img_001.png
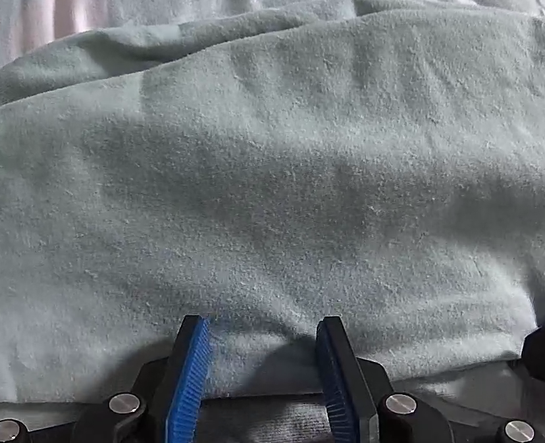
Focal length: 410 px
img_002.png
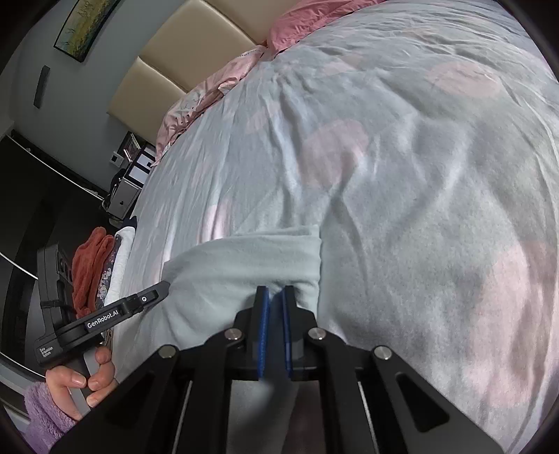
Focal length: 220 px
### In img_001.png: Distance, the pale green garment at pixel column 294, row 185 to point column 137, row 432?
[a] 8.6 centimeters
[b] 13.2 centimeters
[a]

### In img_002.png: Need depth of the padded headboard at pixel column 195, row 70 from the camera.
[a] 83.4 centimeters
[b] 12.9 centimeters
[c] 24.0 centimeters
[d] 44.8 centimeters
[a]

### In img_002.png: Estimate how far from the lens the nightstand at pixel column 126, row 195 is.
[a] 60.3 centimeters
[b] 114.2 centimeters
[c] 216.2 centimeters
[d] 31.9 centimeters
[b]

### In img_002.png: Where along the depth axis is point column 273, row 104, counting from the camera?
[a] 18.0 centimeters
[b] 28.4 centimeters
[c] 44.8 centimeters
[b]

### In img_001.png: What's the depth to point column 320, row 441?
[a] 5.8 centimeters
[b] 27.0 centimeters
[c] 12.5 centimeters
[c]

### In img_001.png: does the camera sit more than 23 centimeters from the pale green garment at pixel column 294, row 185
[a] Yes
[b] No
[b]

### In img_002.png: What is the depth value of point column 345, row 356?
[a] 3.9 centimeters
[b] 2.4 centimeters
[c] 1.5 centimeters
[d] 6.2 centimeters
[d]

